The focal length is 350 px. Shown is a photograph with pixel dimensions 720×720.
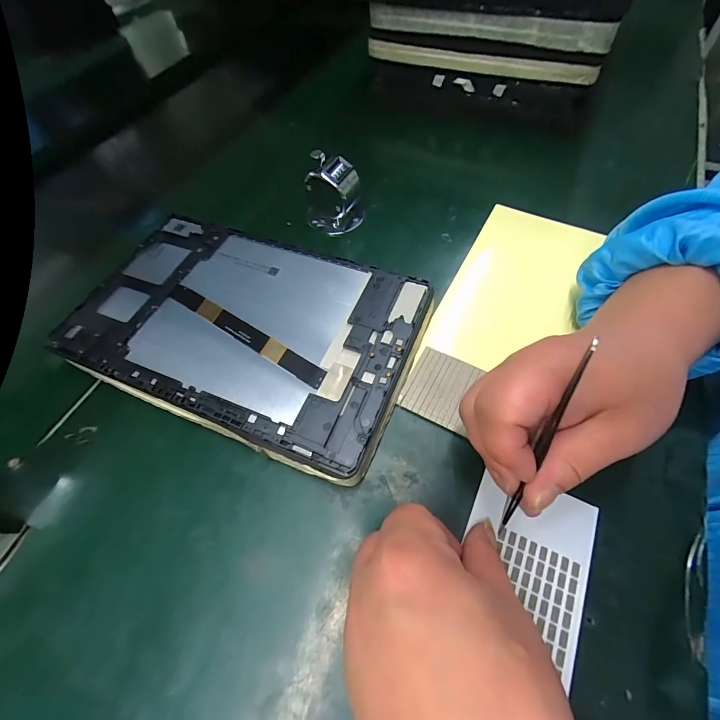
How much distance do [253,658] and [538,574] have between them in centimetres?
15.2

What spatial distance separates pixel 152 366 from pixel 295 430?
112 mm

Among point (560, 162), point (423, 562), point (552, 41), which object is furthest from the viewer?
point (560, 162)

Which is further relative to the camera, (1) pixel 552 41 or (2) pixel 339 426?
(1) pixel 552 41

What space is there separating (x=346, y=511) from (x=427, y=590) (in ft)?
0.295

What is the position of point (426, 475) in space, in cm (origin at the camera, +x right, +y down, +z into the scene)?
(4.1, 7.1, 21.8)

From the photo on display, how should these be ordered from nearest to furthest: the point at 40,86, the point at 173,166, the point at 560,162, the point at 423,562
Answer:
the point at 423,562 → the point at 560,162 → the point at 40,86 → the point at 173,166

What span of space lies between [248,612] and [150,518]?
82 mm

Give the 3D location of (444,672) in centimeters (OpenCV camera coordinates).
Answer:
(2.6, 9.8, 11.1)

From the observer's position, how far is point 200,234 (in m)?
0.301

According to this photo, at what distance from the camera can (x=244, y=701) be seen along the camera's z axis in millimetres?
168

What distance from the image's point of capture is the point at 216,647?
0.593ft

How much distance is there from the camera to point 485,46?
14.55 inches

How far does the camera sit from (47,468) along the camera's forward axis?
226 millimetres

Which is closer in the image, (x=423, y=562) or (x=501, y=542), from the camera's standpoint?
(x=423, y=562)

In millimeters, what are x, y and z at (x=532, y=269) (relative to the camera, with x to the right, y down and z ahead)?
(192, -101, 395)

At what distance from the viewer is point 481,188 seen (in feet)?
1.595

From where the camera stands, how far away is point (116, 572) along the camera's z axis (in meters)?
0.201

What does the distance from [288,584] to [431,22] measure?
1.706ft

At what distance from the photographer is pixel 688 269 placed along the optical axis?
195 mm

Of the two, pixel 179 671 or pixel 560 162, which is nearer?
pixel 179 671

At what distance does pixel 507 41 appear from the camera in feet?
1.169

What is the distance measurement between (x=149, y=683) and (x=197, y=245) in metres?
0.283
